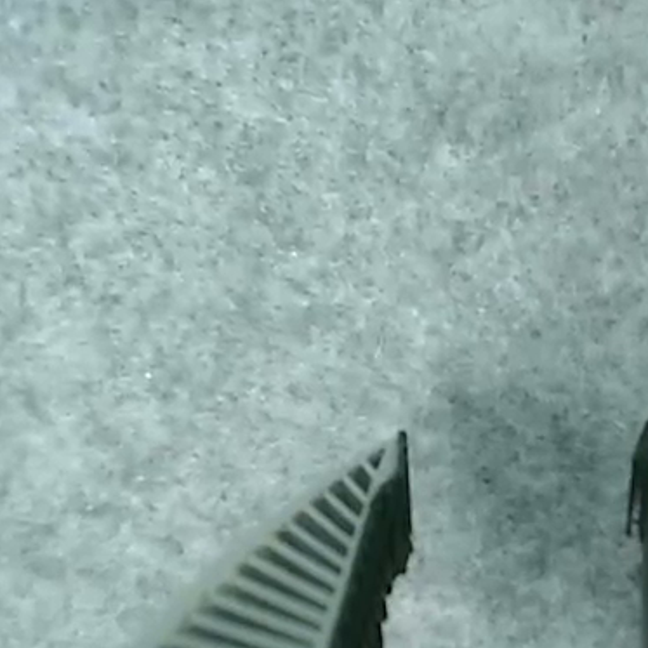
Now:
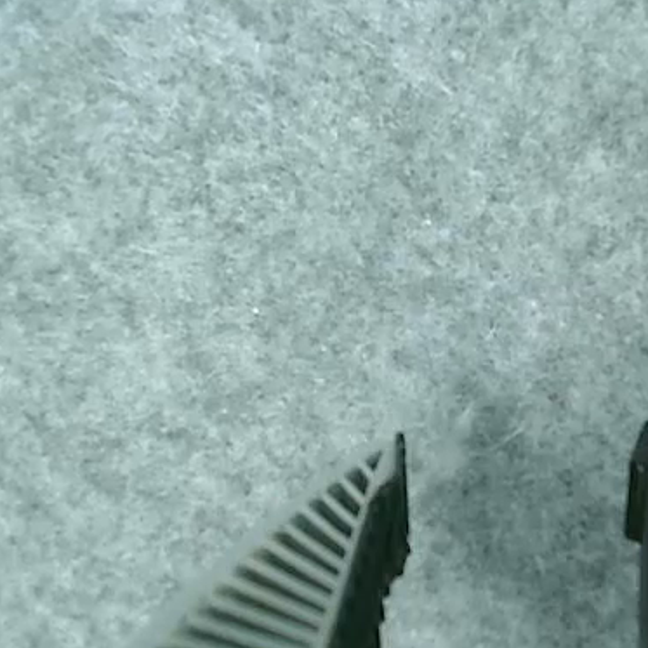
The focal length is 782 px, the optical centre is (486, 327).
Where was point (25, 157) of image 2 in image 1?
out of view
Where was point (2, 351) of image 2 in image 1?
out of view
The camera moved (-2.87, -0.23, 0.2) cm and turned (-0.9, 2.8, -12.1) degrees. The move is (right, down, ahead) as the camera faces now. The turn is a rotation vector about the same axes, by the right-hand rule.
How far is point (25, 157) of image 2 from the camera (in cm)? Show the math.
Match in image 1: out of view, so can't triangulate
Depth ≈ 14.1 cm
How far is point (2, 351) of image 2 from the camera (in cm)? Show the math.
Match in image 1: out of view, so can't triangulate
Depth ≈ 14.4 cm
